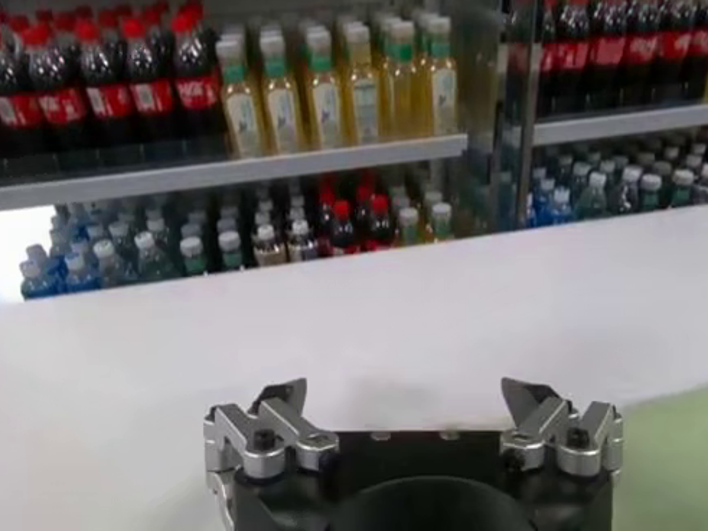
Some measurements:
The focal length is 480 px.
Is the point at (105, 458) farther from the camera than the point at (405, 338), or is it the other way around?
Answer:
The point at (405, 338).
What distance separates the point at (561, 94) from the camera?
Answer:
Approx. 909 mm.
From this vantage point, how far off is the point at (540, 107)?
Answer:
Approx. 913 mm.
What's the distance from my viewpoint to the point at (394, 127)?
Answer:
Approx. 891 mm.
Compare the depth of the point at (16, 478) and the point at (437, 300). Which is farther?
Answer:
The point at (437, 300).
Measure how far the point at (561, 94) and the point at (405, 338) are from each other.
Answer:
Approx. 810 mm.
